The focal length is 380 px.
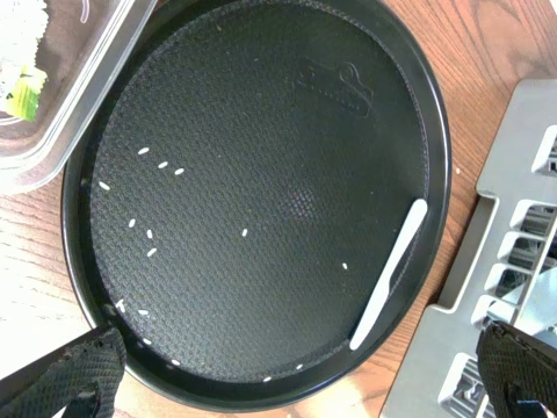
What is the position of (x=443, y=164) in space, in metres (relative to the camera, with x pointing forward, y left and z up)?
(0.399, -0.180, 0.049)

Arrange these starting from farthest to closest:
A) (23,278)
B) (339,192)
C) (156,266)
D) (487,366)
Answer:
(339,192) > (156,266) > (23,278) > (487,366)

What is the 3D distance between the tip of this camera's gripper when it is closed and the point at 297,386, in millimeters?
300

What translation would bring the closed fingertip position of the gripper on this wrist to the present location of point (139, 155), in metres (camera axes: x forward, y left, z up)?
(0.156, 0.095, 0.069)

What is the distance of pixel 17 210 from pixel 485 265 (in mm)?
433

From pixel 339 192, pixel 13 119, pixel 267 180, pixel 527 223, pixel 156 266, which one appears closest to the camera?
pixel 13 119

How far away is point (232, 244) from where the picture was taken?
300 mm

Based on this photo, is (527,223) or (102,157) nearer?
(102,157)

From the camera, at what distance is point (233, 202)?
0.294 meters

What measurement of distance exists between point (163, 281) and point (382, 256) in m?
0.225

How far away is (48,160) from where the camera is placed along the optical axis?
15.7 cm

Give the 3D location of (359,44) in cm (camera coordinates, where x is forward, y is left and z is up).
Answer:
(32.1, -7.0, 14.2)

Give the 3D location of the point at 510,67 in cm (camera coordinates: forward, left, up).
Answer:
(45.4, -29.2, 17.8)

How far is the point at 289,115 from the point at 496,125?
0.315 meters

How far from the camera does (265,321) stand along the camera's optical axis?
0.331m

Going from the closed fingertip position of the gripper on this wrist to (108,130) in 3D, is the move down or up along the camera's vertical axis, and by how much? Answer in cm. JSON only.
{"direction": "up", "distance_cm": 8.2}

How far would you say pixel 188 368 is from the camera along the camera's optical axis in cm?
30.2

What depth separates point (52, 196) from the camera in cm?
23.8

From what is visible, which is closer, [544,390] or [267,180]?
[544,390]

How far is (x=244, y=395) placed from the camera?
328 mm

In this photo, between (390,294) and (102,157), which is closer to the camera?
(102,157)

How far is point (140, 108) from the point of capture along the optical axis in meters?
0.246

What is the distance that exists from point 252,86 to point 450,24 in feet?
0.819

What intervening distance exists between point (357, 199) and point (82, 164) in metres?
0.232

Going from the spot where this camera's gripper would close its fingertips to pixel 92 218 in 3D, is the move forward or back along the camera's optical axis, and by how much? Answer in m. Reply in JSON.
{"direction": "forward", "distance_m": 0.149}

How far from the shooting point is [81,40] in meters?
0.225

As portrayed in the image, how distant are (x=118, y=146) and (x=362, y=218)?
0.226 meters
